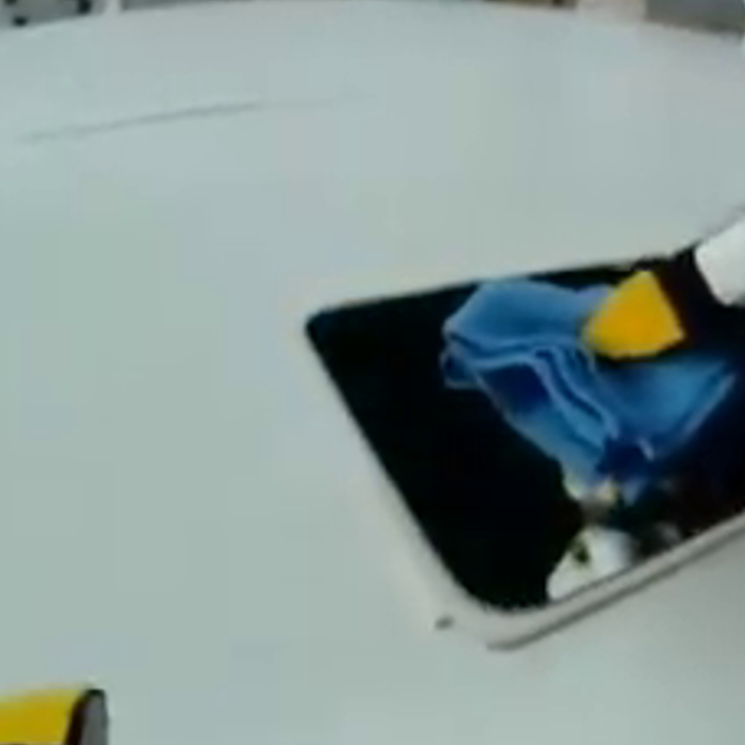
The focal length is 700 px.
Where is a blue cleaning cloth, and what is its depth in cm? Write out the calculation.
Pixel: (615, 423)
Endpoints: (457, 310), (691, 440)
Size in the image = sqrt((691 - 457)^2 + (440 - 310)^2) = 268 px
True size: about 10.3 cm
Distance from the camera = focal length * true size / size in the image = 700 * 10.3 / 268 = 26.9 cm
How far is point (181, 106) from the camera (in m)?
0.500
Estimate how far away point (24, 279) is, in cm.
28.6
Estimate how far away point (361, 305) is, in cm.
29.8
